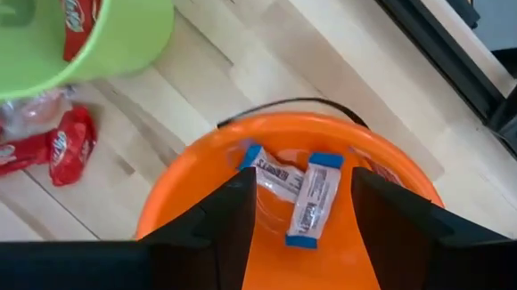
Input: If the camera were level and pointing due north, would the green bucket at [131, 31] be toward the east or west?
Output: West
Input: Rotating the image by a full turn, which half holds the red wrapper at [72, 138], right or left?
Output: Left
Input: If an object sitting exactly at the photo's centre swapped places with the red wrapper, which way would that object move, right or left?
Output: Left
